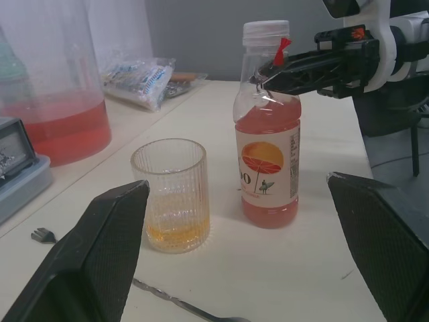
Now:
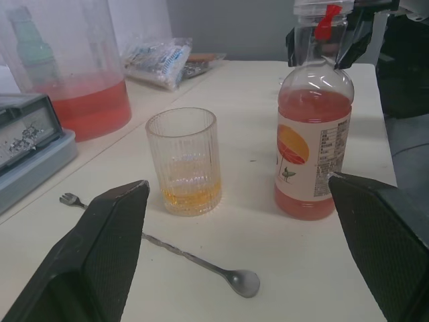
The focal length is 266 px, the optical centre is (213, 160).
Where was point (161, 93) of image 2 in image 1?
[142, 113]
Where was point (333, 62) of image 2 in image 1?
moved
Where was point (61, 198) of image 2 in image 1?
[33, 234]
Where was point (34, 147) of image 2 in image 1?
[3, 176]
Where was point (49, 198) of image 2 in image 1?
[19, 234]
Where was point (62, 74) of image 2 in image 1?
[37, 96]
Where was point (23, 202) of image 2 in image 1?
out of view
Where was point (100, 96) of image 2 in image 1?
[78, 118]
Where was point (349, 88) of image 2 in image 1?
moved
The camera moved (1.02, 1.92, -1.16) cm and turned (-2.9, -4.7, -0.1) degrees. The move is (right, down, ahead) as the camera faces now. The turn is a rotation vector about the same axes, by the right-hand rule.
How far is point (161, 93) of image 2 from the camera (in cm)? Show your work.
Match in image 1: (142, 113)
Lens distortion: small
Corrected for the turn = (142, 113) rotated by (2.9, 4.7, 0.1) degrees = (164, 100)
Parallax in y = 100 - 93 = 7 px, too small to triangulate
Depth by eye ≈ 60.5 cm
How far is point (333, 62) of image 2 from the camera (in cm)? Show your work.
Match in image 1: it moved, so can't triangulate
Depth by eye ≈ 20.1 cm
